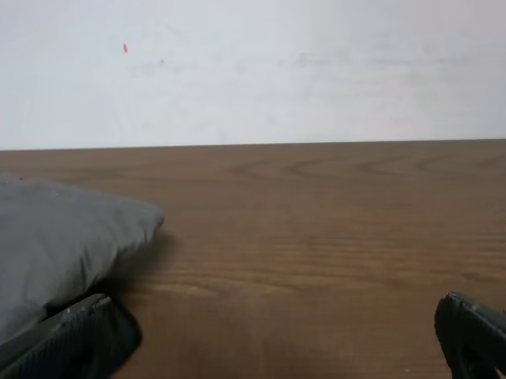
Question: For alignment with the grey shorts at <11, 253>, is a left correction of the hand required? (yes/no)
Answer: yes

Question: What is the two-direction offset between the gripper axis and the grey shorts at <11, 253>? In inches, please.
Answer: left by 6.0, down by 1.8

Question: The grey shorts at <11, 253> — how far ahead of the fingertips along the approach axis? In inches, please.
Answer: 3.5

